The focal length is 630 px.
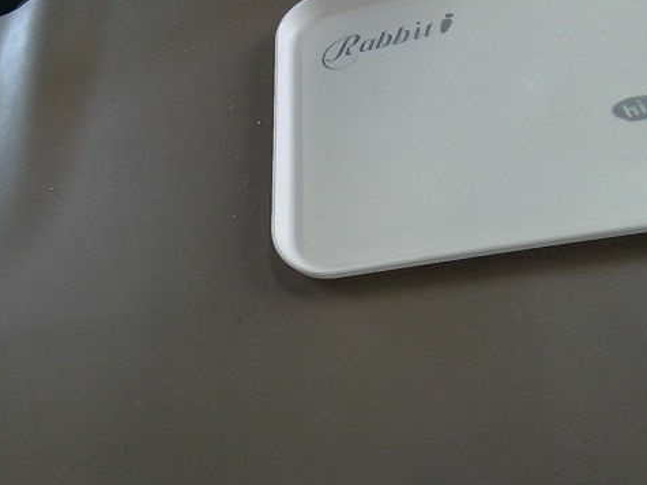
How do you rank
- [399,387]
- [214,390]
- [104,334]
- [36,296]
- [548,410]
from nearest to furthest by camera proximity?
[548,410] → [399,387] → [214,390] → [104,334] → [36,296]

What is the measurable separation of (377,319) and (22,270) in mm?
243

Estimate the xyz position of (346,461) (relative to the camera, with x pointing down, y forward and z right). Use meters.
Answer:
(0.103, 0.295, 0.011)

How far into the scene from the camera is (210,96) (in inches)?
17.42

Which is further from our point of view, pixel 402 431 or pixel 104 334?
pixel 104 334

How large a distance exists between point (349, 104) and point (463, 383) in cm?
19.2

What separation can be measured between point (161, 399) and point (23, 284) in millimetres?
140

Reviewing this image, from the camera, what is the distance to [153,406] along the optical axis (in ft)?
1.099

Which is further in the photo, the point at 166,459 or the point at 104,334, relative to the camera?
the point at 104,334

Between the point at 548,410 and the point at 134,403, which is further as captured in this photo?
the point at 134,403

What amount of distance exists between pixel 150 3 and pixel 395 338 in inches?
14.12

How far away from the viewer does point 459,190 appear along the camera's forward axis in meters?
0.350

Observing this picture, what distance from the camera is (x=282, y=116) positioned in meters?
0.404

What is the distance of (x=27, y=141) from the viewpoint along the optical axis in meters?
0.473

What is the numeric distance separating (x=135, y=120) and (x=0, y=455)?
0.239m

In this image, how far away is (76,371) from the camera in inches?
14.12

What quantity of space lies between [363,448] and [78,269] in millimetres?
219

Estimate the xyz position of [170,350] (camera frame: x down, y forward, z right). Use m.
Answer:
(0.061, 0.349, -0.086)

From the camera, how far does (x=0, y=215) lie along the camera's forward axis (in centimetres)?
44.0

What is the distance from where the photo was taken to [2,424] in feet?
1.161

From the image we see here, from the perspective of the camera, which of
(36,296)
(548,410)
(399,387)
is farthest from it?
(36,296)

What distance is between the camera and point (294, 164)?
38.9 cm

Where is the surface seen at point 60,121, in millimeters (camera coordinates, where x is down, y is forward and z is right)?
(-92, 473, -199)
